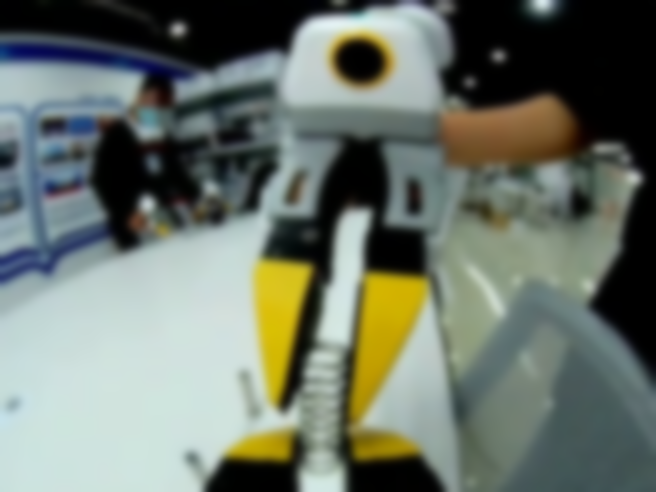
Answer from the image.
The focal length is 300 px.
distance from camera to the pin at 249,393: 27.7 centimeters.
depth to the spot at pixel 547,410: 18.6 centimeters.
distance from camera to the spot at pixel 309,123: 14.4 centimeters.
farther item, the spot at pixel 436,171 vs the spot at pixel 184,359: The spot at pixel 184,359.
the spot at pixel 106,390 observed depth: 29.9 centimeters.
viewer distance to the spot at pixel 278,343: 8.5 centimeters.
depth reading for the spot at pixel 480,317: 184.4 centimeters.
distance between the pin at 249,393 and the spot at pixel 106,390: 23.4 centimeters.
